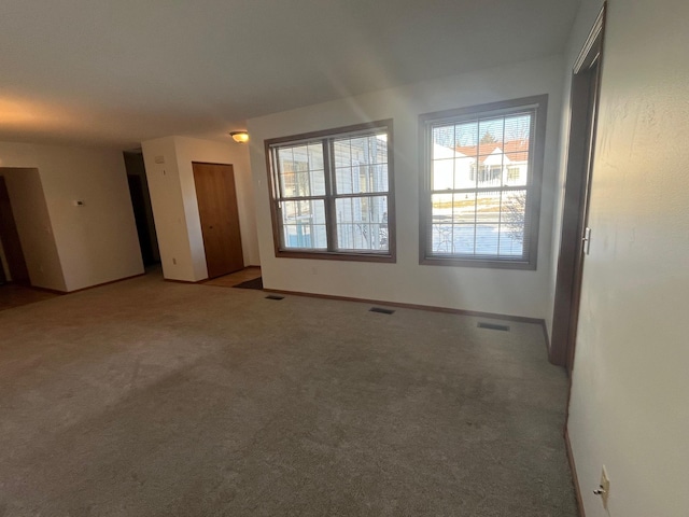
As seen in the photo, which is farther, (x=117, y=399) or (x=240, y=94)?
(x=240, y=94)

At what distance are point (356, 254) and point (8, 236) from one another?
7010mm

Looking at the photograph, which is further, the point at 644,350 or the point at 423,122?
the point at 423,122

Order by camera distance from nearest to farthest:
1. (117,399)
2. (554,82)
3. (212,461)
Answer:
(212,461)
(117,399)
(554,82)

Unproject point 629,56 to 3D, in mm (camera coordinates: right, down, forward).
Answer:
(997, -707, 1110)

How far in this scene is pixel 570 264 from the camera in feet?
7.64

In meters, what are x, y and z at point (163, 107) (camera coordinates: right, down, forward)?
(-2.04, -1.70, 3.57)

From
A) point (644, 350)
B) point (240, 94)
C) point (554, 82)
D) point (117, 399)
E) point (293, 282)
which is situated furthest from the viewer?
point (293, 282)

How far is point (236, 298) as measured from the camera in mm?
4613

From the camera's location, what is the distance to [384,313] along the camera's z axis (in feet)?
12.3

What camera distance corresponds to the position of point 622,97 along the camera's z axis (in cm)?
116

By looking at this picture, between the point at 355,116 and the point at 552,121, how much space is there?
6.55 feet

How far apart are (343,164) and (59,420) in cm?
354

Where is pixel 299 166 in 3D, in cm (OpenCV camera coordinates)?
(-61, -127, 436)

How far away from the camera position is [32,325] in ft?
13.0

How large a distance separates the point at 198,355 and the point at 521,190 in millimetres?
3491

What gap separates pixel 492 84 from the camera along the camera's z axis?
9.94 ft

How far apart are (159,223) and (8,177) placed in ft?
8.65

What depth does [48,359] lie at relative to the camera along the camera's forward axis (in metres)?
3.06

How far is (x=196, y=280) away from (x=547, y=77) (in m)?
5.64

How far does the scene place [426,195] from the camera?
11.6 feet

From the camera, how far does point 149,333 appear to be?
3.55 meters

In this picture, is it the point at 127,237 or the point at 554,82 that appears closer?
the point at 554,82
